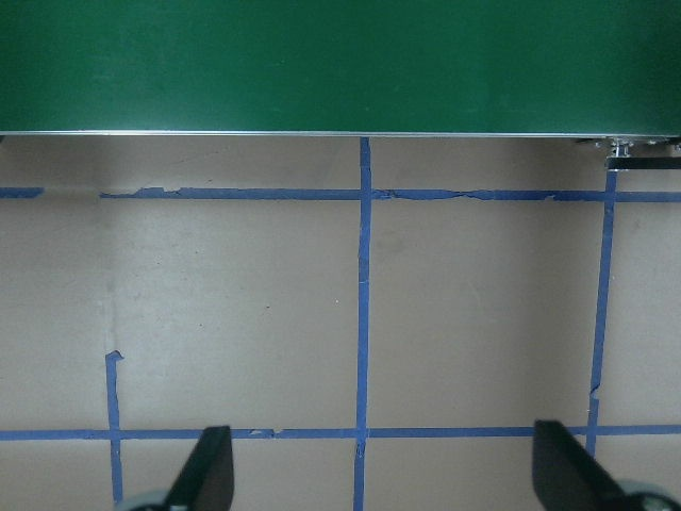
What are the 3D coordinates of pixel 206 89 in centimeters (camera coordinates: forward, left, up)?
(38.3, 10.7, 12.8)

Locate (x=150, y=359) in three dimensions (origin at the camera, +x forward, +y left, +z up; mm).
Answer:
(484, 191, -103)

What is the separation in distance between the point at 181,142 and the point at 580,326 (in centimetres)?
43.0

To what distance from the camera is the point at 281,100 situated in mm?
386

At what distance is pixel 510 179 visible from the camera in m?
0.47

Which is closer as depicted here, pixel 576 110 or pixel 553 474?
pixel 553 474

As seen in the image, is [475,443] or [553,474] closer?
[553,474]

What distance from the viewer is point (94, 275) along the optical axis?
0.47 m

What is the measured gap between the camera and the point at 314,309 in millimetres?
483

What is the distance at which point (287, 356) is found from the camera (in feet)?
1.60

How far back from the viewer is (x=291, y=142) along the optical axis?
46.2 centimetres

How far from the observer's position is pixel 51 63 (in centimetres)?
37.6

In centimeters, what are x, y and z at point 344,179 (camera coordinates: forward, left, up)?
(46.8, 0.1, 7.2)

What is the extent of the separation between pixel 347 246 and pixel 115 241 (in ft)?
0.72

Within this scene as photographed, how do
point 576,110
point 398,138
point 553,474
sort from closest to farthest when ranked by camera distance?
point 553,474
point 576,110
point 398,138

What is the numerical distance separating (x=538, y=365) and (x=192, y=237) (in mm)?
367

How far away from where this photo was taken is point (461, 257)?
482mm

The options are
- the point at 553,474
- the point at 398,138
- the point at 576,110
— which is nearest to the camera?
the point at 553,474

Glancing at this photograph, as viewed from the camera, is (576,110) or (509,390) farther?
(509,390)

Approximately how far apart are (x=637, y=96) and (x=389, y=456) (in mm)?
401

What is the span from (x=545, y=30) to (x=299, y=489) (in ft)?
1.58

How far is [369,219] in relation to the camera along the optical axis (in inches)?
18.66

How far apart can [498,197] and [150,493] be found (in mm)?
459
